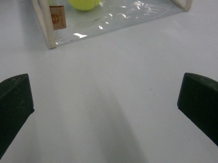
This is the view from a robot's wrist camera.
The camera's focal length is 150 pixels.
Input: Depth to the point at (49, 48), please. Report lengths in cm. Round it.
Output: About 21 cm
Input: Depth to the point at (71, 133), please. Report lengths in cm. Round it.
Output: About 15 cm
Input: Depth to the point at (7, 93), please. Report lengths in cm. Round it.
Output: About 6 cm
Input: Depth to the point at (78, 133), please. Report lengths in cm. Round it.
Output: About 15 cm
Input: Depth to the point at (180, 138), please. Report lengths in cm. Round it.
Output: About 16 cm
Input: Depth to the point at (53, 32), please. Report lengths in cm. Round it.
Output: About 19 cm
